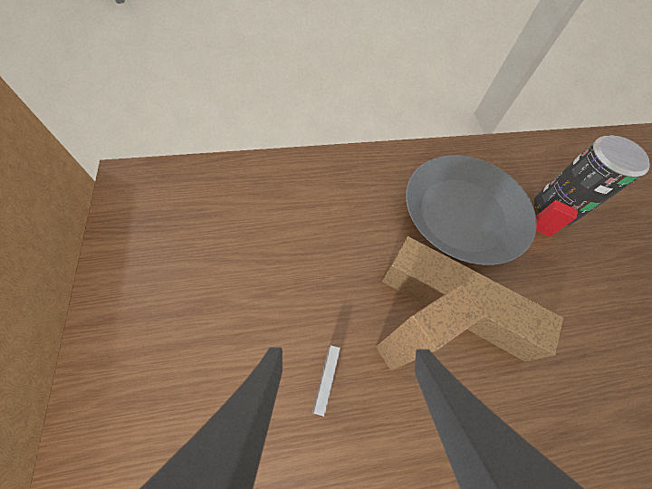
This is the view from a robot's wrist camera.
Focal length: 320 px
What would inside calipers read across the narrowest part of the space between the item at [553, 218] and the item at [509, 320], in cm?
15 cm
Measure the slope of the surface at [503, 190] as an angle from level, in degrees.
38 deg
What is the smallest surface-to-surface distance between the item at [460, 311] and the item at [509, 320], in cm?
3 cm
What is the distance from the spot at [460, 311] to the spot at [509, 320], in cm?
13 cm
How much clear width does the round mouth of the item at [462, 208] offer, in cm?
18 cm
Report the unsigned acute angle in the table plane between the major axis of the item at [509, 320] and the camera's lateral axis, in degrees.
31 deg
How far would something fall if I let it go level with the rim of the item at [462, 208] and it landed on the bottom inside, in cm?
2 cm
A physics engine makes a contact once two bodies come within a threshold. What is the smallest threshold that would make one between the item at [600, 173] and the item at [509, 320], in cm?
17 cm
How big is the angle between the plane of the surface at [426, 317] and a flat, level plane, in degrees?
0 deg
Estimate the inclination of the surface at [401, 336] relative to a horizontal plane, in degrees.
90 deg
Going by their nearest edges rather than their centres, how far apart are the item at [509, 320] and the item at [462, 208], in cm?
2 cm
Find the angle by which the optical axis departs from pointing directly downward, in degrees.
28 deg
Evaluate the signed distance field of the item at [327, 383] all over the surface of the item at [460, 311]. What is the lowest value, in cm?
5 cm
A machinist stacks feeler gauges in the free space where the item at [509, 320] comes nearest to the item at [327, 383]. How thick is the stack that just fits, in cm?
11 cm
